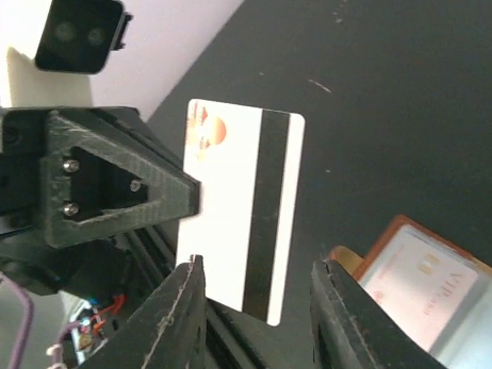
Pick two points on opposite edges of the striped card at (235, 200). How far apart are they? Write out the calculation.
Actual size ≈ 8.2 cm
Edges: (223, 305), (247, 106)
Size in pixels = √((247 - 223)² + (305 - 106)²) = 200 px
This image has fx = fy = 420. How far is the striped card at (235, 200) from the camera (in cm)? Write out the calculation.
Depth = focal length · actual size / size in pixels = 420 · 8.2 / 200 = 17.2 cm
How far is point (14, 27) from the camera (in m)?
0.196
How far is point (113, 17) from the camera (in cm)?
21.2
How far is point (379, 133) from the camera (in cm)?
35.3
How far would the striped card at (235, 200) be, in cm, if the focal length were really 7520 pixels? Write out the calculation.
Depth = focal length · actual size / size in pixels = 7520 · 8.2 / 200 = 308.3 cm
